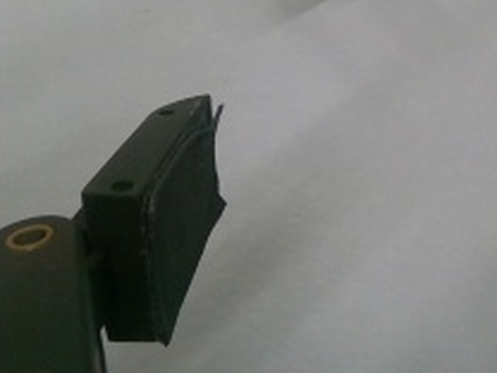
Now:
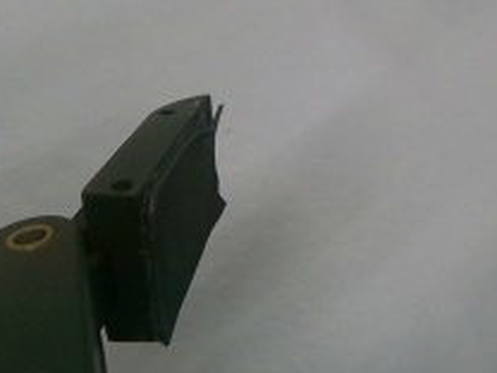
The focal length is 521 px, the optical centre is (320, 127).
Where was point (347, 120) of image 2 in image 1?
[323, 174]
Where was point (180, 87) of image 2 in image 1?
hidden
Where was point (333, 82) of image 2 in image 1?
[307, 133]
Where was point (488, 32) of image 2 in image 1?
[468, 67]
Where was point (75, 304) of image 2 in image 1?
on the gripper
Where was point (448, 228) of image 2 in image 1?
[429, 285]
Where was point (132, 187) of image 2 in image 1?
on the gripper
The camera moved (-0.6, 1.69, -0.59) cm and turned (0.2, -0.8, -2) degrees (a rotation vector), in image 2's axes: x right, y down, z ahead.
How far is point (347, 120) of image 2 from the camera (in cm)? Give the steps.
Same point in image 1: (323, 174)
Lens distortion: small
With the camera's turn undone = (323, 174) rotated by (-0.2, 0.8, 2) degrees = (329, 176)
Parallax in y = 176 - 120 = 56 px
Pixels from centre = 176 - 127 = 49 px
Depth = (focal length · move down - pixels from centre · move ahead) / parallax = (521 · 1.69 - 49 · (-0.59)) / 56 = (880.49 - (-28.91)) / 56 = 909.4 / 56 = 16.2 cm
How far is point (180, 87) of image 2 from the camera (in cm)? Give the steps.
Same point in image 1: hidden, so can't triangulate
Estimated depth ≈ 15.5 cm
